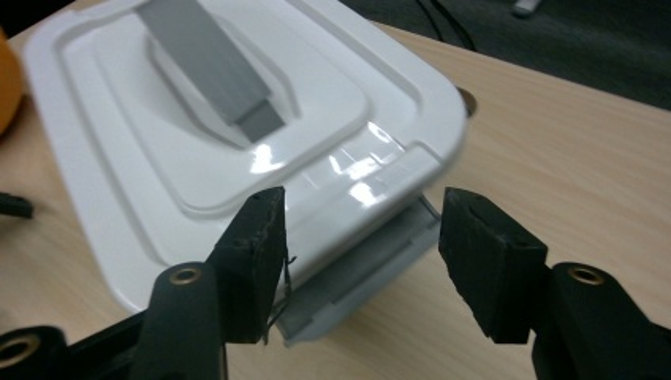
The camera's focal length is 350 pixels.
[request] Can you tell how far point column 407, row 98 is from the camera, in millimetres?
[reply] 168 mm from the camera.
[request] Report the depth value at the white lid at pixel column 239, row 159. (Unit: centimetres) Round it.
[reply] 16 cm or so.
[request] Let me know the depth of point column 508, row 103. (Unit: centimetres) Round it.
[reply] Looks like 33 cm.
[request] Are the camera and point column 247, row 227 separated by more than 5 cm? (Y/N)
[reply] Y
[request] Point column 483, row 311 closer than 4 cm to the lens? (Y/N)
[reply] N
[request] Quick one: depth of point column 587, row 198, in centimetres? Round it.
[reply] It's 27 cm away.
